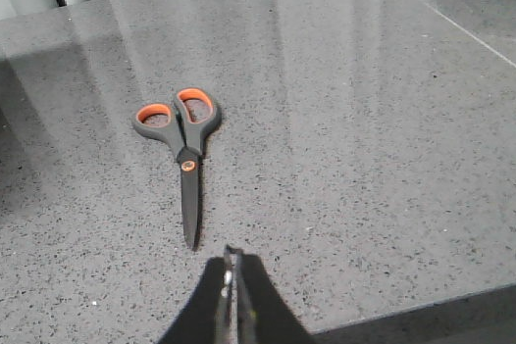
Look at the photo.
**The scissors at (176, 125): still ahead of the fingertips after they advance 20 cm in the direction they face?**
Yes.

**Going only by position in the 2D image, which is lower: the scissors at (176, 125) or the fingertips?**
The fingertips.

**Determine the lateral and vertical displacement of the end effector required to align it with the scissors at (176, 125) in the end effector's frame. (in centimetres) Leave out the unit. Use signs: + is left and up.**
[+4.6, -4.8]

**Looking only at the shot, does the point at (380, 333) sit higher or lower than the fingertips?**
Lower.

